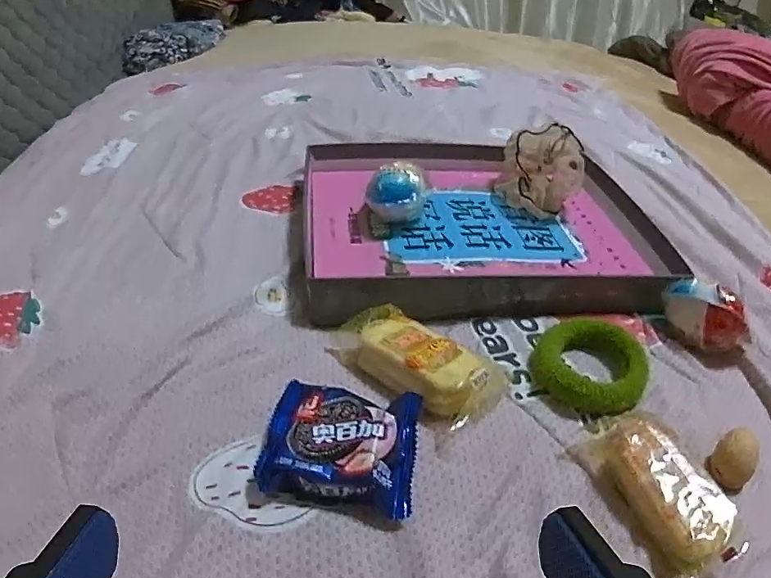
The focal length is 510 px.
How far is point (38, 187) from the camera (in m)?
0.486
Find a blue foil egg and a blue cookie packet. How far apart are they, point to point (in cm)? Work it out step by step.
Blue foil egg: at (397, 192), depth ≈ 38.4 cm
Blue cookie packet: at (333, 447), depth ≈ 23.1 cm
Offset in the image plane ≈ 18.1 cm
Depth offset = 38.4 - 23.1 = 15.3 cm
Straight-line distance = √(offset in the image plane² + depth offset²) = √(18.1² + 15.3²) = 23.7 cm
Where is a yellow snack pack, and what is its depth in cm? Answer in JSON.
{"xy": [383, 344], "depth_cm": 28.5}
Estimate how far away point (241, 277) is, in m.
0.363
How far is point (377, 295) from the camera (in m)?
0.328
